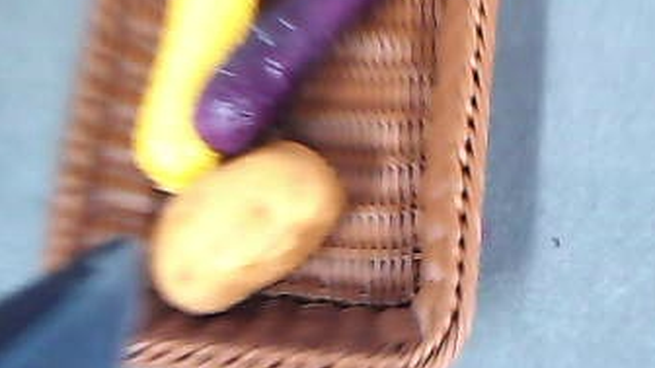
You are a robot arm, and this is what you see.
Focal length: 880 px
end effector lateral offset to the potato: left 2.7 inches
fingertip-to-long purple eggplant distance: 10.2 inches
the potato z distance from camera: 14.4 inches
